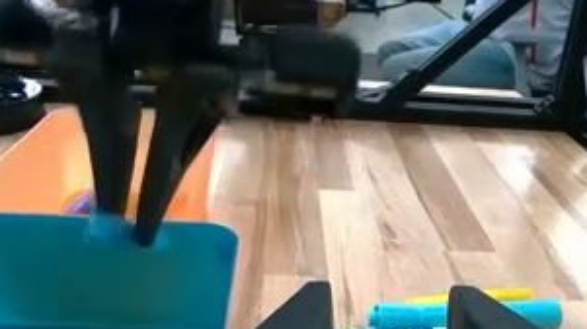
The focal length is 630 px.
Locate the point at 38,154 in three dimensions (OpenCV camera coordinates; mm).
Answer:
(-191, -6, 492)

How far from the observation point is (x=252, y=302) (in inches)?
15.81

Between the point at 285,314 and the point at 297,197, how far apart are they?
1.526 ft

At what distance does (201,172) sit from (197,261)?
0.21 m

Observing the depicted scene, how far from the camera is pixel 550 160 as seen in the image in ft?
2.27

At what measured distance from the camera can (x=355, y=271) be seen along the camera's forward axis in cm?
44.3

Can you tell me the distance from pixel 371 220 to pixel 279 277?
0.12 metres

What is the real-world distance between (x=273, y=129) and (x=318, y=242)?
10.49 inches

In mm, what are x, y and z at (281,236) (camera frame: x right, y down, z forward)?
(-8, 56, 486)

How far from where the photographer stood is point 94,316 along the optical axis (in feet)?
1.20

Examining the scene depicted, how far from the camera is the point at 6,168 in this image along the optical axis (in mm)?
450

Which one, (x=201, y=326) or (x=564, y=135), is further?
(x=564, y=135)

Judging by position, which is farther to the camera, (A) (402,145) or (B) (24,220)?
(A) (402,145)

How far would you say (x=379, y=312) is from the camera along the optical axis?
362mm

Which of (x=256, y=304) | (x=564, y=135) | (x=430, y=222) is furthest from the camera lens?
(x=564, y=135)

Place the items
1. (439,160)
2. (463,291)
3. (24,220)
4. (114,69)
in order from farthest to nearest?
(439,160)
(24,220)
(114,69)
(463,291)

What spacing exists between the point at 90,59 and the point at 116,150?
4.0 cm

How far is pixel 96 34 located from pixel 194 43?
1.56 inches

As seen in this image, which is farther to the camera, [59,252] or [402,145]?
[402,145]

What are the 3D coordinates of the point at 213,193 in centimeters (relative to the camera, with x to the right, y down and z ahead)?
(-6.8, 2.6, 55.4)

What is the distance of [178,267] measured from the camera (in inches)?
13.85

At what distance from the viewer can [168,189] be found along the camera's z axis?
0.31 metres

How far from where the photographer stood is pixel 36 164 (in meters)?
0.49
